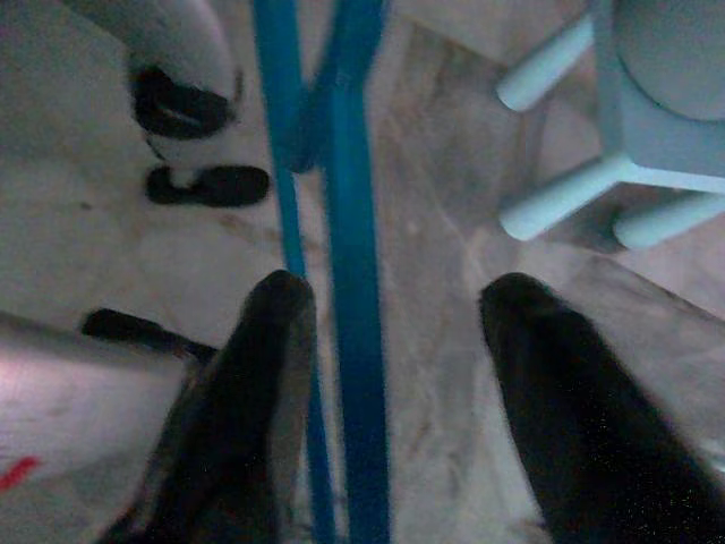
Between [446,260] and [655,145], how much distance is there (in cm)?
34.8

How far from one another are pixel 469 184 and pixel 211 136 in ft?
1.782

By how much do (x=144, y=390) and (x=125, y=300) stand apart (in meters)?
0.481

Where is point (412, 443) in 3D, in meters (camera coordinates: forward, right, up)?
(0.749, 0.079, -0.291)

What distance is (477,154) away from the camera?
859mm

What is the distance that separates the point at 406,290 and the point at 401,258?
5.5cm

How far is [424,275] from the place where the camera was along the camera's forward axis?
0.796m

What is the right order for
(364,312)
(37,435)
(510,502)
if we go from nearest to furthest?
(364,312) → (37,435) → (510,502)

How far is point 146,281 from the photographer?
0.690 m

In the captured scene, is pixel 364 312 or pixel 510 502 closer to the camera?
pixel 364 312

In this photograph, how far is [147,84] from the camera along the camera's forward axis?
358 mm

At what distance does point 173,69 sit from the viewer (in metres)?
0.344

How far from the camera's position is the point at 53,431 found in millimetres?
198

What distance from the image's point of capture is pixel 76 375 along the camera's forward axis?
0.208 metres

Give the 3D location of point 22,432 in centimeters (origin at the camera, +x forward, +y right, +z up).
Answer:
(18.4, -13.8, -6.7)

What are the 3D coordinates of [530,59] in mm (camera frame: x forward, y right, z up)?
(796, 289, 359)

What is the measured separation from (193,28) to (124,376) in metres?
0.231

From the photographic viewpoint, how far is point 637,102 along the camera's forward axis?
0.606 m

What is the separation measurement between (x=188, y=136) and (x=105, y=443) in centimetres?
26.6

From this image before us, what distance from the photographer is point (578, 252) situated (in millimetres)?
875

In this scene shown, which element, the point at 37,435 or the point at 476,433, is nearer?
the point at 37,435

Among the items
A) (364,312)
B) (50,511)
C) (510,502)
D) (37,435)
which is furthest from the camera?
(510,502)

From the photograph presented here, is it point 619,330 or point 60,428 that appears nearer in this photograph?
point 60,428
